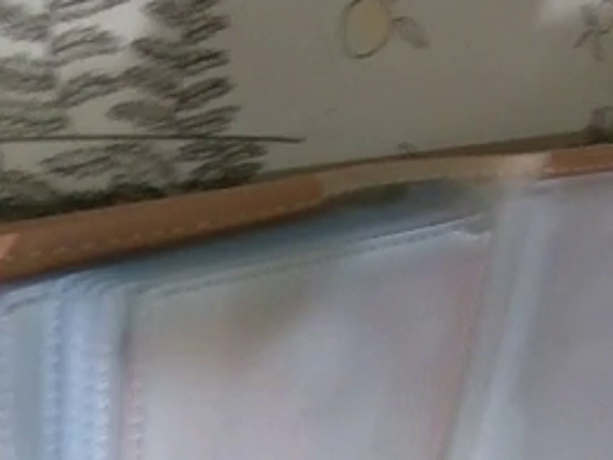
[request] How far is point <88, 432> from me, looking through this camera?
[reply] 9.8 centimetres.
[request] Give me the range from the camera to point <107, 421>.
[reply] 9.8 centimetres.
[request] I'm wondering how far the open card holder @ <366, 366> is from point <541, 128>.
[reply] 5.2 centimetres.
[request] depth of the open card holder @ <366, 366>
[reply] 12.3 centimetres.
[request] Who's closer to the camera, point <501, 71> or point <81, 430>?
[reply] Point <81, 430>.
